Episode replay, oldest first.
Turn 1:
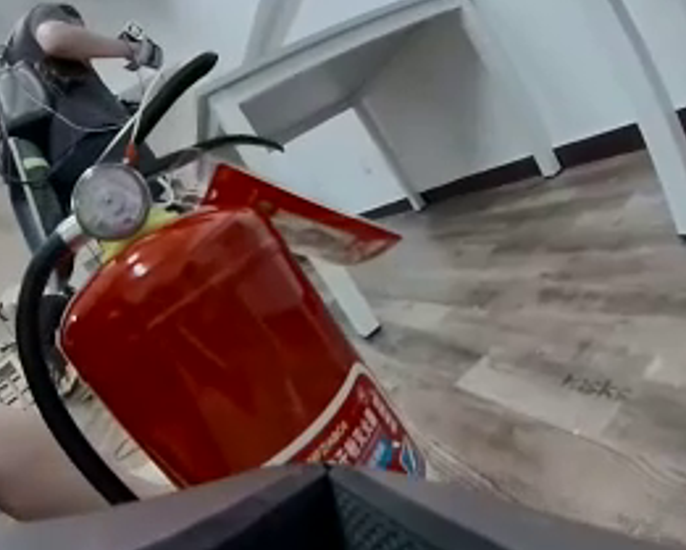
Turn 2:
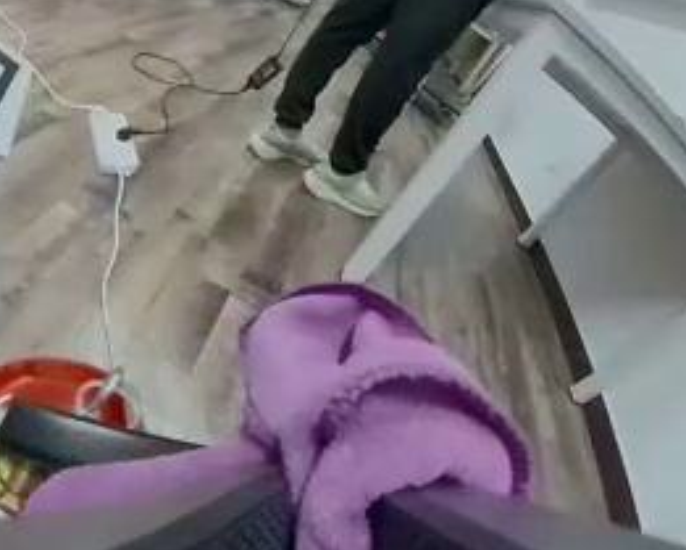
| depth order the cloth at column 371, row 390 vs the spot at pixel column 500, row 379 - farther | The spot at pixel column 500, row 379. |
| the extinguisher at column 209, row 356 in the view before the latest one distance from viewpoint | 15.2 cm. |
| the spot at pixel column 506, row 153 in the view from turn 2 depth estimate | 252.2 cm. |
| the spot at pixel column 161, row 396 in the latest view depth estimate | 56.4 cm. |
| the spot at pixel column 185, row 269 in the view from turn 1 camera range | 15.2 cm. |
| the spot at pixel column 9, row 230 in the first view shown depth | 301.3 cm. |
